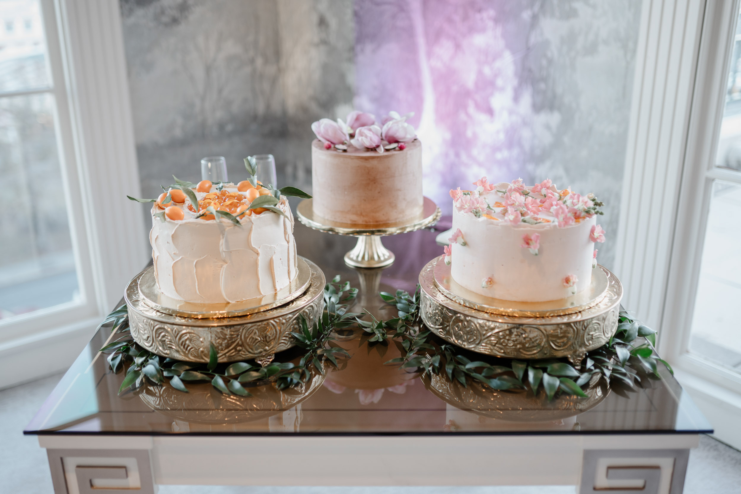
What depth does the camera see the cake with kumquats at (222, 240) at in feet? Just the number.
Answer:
5.5
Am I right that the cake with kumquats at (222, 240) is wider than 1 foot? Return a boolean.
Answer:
False
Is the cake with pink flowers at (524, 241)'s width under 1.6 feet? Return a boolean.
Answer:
True
